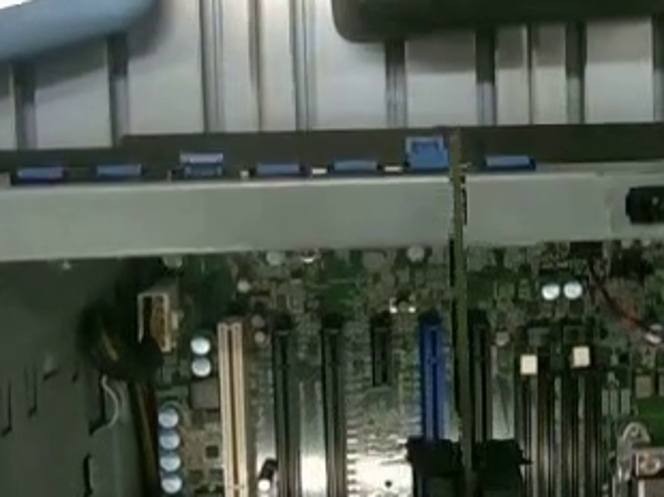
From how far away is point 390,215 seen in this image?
0.665ft

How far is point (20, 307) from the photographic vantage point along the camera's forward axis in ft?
0.817

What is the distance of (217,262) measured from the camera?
358mm

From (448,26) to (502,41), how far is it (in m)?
0.026

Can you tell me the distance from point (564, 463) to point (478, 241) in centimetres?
19.4

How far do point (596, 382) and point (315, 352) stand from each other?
4.71 inches

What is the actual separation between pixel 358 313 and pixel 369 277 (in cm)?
1.6

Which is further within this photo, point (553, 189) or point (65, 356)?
point (65, 356)

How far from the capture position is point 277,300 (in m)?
0.359

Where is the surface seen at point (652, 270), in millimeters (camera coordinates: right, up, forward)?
(136, -10, 346)

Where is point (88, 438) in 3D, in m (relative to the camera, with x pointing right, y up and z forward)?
(-0.084, -0.066, 0.310)

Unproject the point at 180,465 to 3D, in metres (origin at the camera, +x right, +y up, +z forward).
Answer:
(-0.062, -0.090, 0.365)

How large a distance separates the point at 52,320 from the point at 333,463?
143 millimetres

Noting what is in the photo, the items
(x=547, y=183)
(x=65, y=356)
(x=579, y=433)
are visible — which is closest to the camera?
(x=547, y=183)

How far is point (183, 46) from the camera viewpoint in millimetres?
370

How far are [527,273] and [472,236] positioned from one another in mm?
160

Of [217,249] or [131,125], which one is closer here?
[217,249]

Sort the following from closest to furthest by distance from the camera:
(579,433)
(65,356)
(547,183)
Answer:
(547,183)
(65,356)
(579,433)

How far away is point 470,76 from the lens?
366 mm

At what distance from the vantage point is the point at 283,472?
0.362 metres

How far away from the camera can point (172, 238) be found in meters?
0.206

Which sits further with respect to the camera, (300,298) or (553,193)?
(300,298)

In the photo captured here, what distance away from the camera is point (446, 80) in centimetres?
36.7
